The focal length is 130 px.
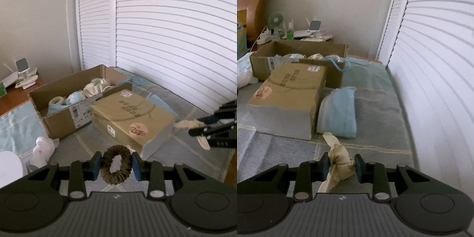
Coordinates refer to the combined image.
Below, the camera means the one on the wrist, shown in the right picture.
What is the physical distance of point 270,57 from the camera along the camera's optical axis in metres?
0.23

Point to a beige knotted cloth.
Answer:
(340, 160)

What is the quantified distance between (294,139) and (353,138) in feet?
0.29

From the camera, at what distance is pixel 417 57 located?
27.3cm

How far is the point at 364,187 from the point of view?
0.515 feet

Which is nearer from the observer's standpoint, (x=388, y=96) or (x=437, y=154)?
(x=437, y=154)

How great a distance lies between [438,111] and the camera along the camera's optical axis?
187 mm

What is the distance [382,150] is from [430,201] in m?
0.16

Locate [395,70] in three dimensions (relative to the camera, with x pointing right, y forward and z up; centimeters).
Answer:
(13.2, 41.6, 15.8)

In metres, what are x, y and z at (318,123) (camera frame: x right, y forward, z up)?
(-0.053, 0.194, -0.007)

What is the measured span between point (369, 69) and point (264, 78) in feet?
0.96

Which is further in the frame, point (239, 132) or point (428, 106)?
point (428, 106)

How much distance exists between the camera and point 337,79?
27.0 centimetres

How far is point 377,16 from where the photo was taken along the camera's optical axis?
0.73 metres

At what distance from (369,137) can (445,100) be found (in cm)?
13.6

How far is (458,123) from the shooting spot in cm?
14.1

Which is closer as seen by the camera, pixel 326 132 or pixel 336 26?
pixel 326 132

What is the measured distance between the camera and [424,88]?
23.8cm
